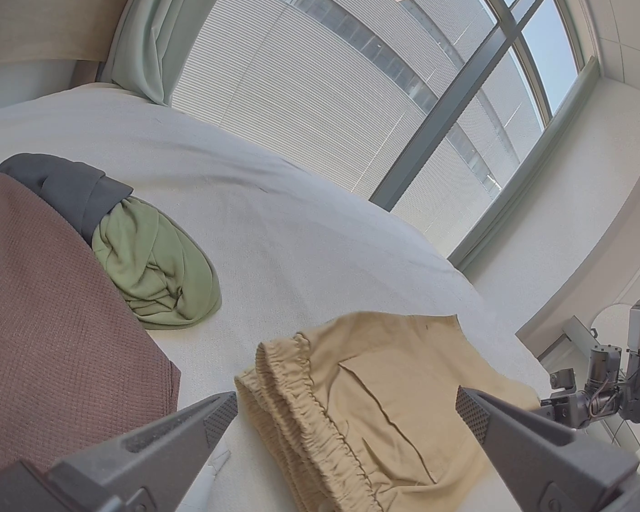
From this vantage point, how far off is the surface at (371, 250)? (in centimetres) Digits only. 59.3
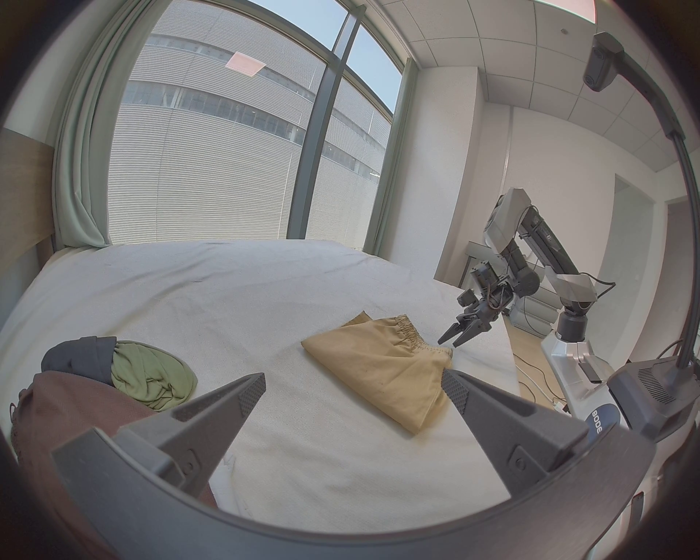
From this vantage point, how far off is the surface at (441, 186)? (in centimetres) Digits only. 178.0
